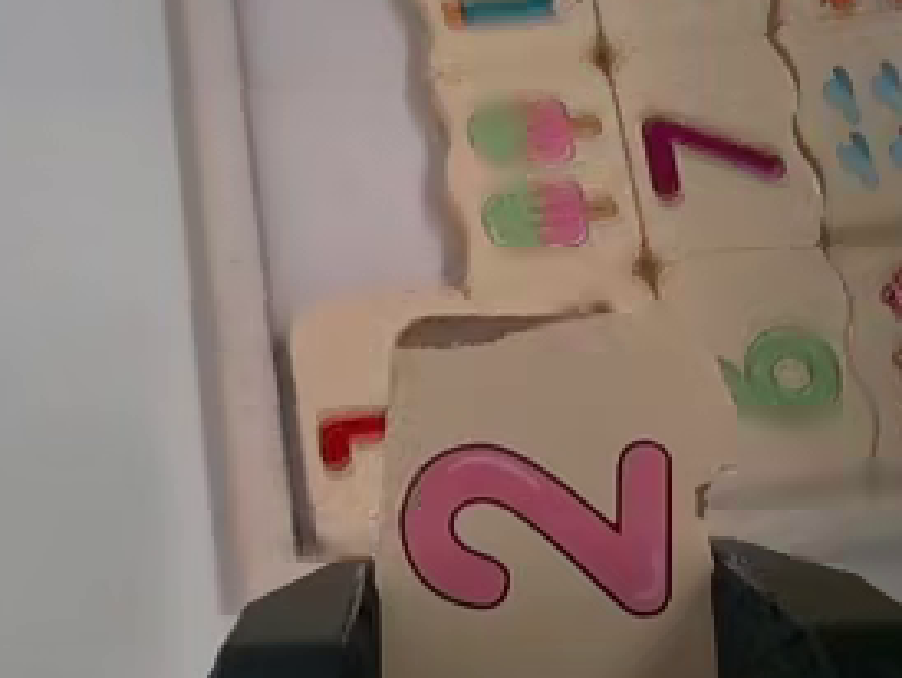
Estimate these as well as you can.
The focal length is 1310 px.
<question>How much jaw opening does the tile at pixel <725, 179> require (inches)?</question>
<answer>Roughly 1.0 in.</answer>
